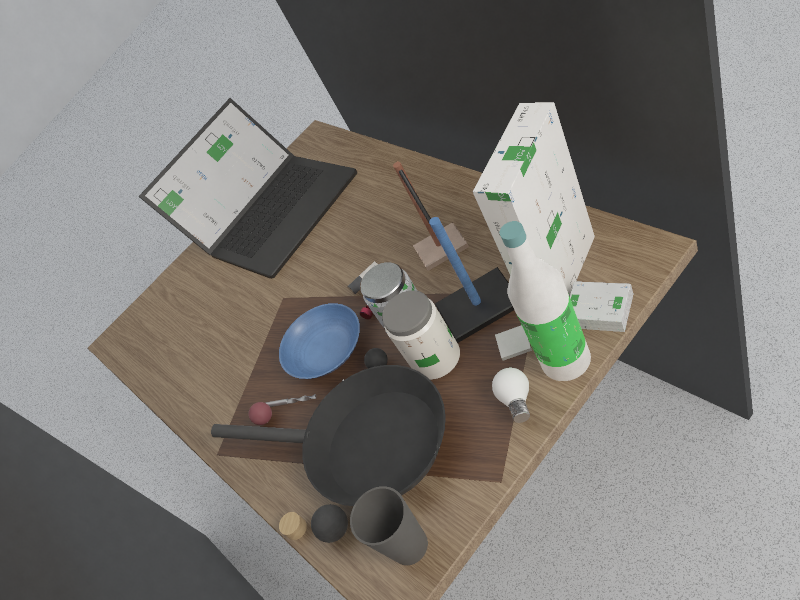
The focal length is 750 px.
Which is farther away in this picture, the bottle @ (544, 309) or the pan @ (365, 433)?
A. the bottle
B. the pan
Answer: B.
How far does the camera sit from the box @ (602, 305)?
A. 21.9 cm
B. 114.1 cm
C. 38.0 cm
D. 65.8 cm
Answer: B.
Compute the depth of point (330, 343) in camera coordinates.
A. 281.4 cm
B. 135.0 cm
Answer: B.
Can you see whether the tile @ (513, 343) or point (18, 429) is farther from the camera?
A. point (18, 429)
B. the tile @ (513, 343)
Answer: A.
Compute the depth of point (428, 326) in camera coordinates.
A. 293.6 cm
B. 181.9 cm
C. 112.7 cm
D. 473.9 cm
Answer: C.
